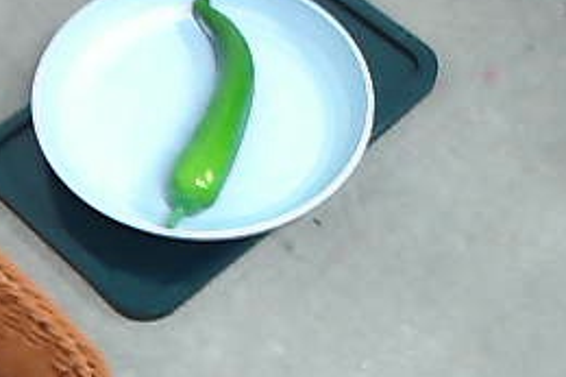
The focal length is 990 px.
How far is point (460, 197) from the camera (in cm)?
58.6
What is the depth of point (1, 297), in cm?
48.3
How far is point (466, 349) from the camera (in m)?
0.54
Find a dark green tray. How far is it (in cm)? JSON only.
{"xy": [144, 273], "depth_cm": 55.3}
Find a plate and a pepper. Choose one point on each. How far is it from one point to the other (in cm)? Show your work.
Plate: at (125, 77), depth ≈ 62.1 cm
Pepper: at (212, 151), depth ≈ 57.1 cm
Offset in the image plane ≈ 7.8 cm
Depth offset = 62.1 - 57.1 = 5.0 cm
Distance = √(offset in the image plane² + depth offset²) = √(7.8² + 5.0²) = 9.3 cm
